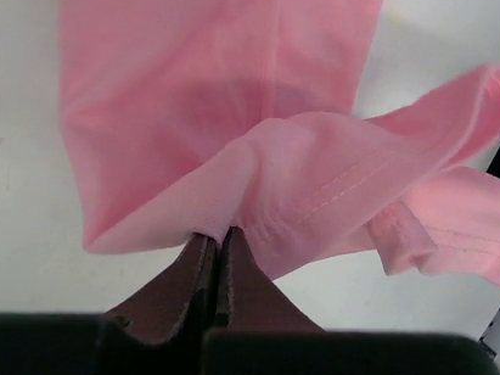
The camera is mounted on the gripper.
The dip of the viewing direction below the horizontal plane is 47°.
